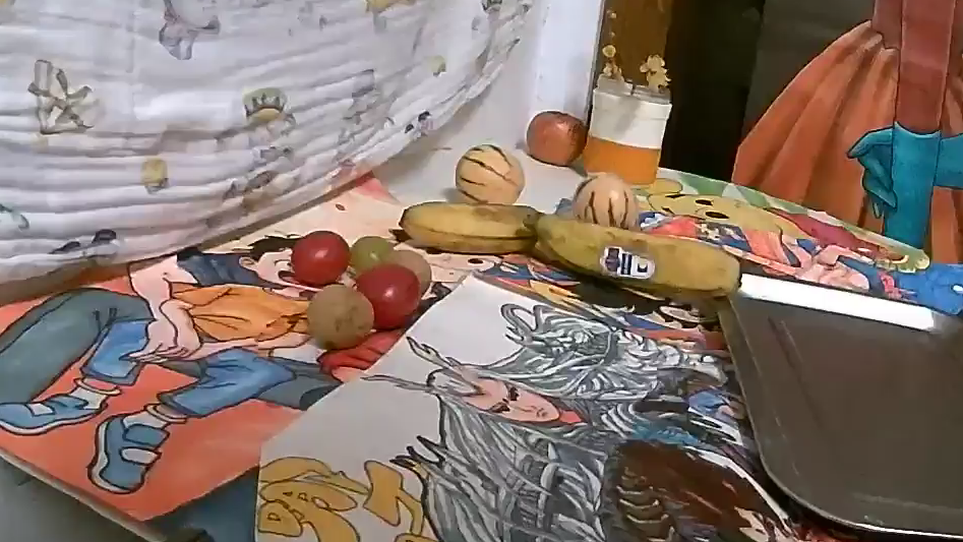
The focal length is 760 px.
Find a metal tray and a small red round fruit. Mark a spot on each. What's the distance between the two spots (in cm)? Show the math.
Metal tray: pixel (891, 422), depth ≈ 32.9 cm
Small red round fruit: pixel (388, 285), depth ≈ 34.3 cm
Offset across the image ≈ 25.4 cm
Depth offset = 34.3 - 32.9 = 1.4 cm
Total distance = √(offset across the image² + depth offset²) = √(25.4² + 1.4²) = 25.4 cm
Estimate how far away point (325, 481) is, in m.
0.22
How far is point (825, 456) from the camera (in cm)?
29.4
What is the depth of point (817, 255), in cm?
55.6
